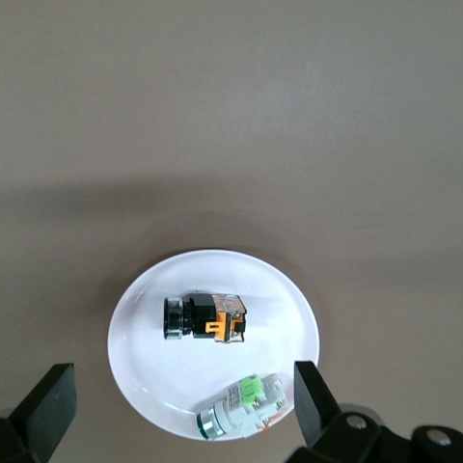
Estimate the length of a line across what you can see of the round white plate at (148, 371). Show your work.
Physical size ≈ 18.3 cm
Edges: (165, 431), (257, 258)
Size in the image = √((257 − 165)² + (431 − 258)²) = 196 px
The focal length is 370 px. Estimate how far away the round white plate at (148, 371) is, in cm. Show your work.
Depth = focal length × physical size ÷ size in the image = 370 × 18.3 ÷ 196 = 34.5 cm
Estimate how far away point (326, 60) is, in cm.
28.9
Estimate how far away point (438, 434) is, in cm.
9.5
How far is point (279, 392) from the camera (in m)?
0.329
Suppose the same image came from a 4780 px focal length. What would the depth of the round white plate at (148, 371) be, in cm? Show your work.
Depth = focal length × physical size ÷ size in the image = 4780 × 18.3 ÷ 196 = 446.3 cm
